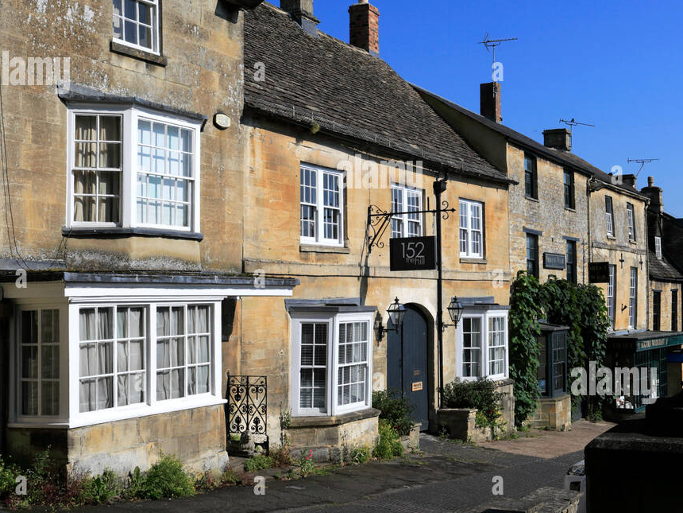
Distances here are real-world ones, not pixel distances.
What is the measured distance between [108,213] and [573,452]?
1364 cm

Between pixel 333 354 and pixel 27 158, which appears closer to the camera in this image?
pixel 27 158

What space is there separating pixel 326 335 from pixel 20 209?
679 cm

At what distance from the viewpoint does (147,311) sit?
12.4 m

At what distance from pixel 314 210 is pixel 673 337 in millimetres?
23643

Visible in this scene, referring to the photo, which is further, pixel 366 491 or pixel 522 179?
pixel 522 179

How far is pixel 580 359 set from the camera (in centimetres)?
2734

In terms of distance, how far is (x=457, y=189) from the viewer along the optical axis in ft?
71.5

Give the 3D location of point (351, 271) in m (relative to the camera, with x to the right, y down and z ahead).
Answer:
(0.22, 0.32, 17.71)

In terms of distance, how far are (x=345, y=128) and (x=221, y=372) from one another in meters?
6.16

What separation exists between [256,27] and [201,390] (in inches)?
374

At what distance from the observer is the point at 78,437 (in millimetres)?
11185

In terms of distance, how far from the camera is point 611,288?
106 feet

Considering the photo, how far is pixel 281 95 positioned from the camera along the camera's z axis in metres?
16.7

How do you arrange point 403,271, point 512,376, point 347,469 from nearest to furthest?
point 347,469, point 403,271, point 512,376

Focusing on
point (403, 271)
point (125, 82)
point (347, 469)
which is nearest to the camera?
point (125, 82)

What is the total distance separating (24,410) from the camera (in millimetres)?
11490

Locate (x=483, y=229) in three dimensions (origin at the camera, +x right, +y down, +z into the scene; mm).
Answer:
(4052, -771, 22919)

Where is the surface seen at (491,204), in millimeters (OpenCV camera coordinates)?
(4405, -1532, 23425)

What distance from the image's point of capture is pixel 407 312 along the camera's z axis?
19813 mm

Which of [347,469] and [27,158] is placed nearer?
[27,158]

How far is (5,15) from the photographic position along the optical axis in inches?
442

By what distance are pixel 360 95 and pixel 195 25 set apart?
25.1ft
